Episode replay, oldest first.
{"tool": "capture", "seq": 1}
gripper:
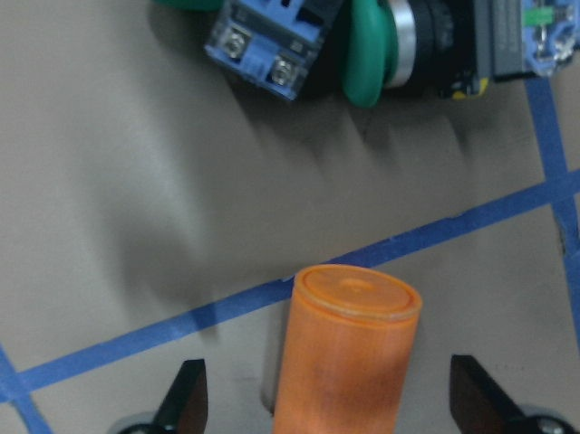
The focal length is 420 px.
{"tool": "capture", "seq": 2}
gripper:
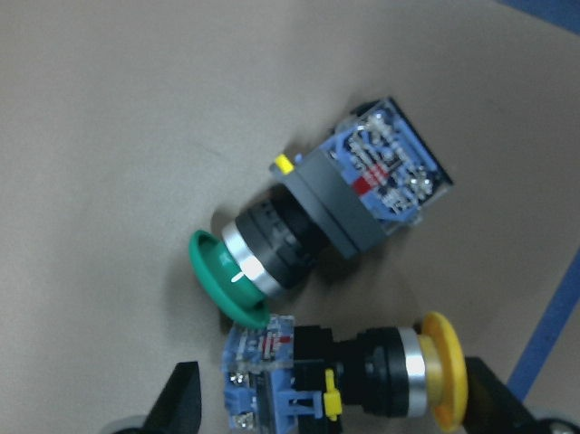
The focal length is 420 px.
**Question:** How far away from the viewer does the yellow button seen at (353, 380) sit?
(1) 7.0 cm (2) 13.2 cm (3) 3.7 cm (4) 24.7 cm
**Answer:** 2

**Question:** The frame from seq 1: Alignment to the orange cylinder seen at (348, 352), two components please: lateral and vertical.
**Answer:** right: 0.6 cm, up: 1.6 cm

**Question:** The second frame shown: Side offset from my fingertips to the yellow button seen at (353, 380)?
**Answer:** right: 0.7 cm

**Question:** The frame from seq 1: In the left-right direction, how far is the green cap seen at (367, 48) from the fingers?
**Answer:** right: 1.0 cm

